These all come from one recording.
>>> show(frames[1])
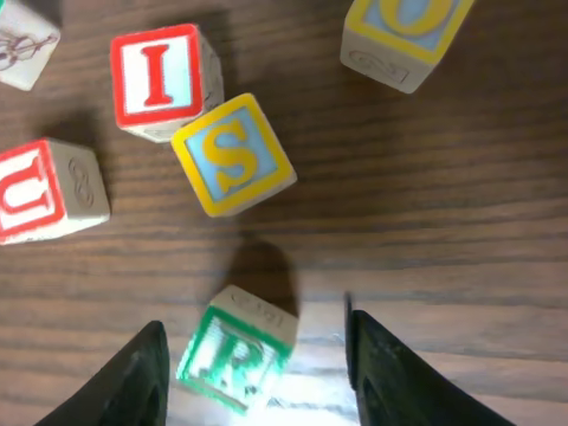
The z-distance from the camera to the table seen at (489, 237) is 14.1 cm.
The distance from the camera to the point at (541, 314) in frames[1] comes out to 14.0 cm.
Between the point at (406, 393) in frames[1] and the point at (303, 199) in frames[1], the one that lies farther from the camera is the point at (303, 199) in frames[1].
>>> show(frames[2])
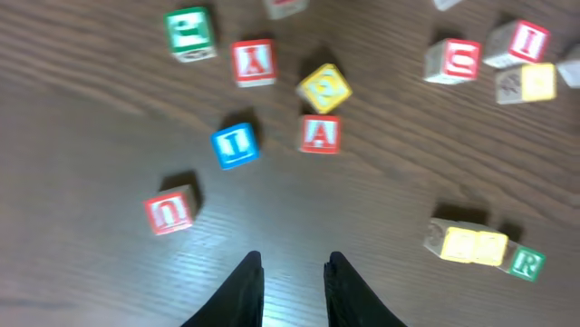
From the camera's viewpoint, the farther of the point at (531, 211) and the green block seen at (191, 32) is the point at (531, 211).
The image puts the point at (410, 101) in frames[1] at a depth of 14.3 cm.
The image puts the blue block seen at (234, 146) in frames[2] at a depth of 23.3 cm.
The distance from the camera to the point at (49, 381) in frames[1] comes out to 15.7 cm.
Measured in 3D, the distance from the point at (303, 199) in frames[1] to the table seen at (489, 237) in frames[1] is 6.6 cm.
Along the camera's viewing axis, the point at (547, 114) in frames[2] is 29.0 cm out.
